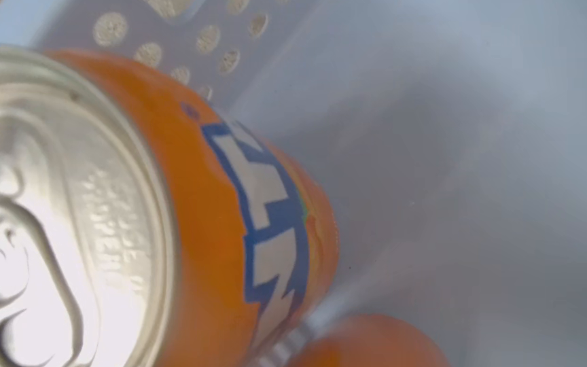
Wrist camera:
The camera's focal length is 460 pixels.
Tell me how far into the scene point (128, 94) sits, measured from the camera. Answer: Roughly 72 mm.
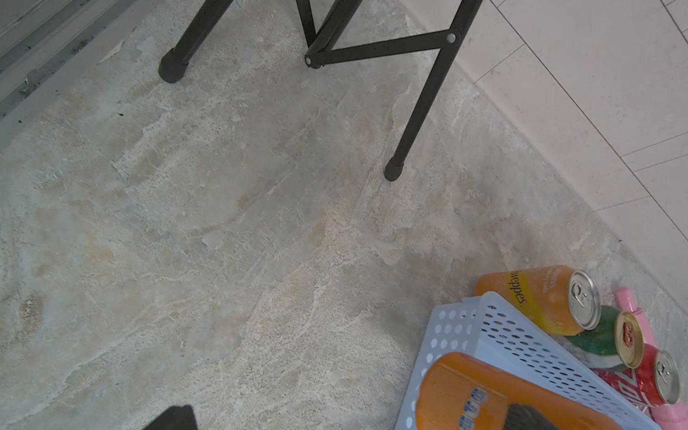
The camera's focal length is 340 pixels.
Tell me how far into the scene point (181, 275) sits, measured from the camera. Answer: Roughly 264 mm.
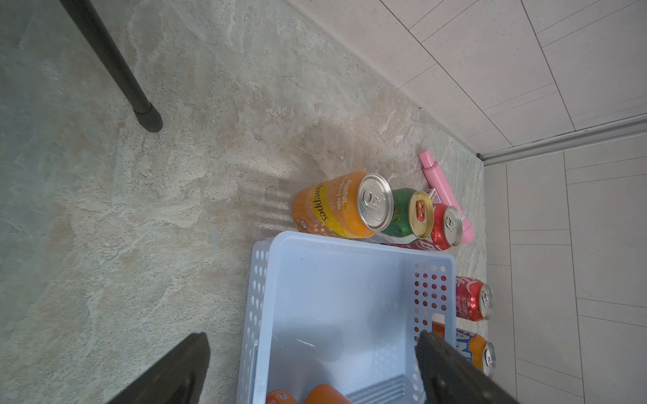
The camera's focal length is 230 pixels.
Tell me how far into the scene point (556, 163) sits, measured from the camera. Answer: Roughly 603 mm.
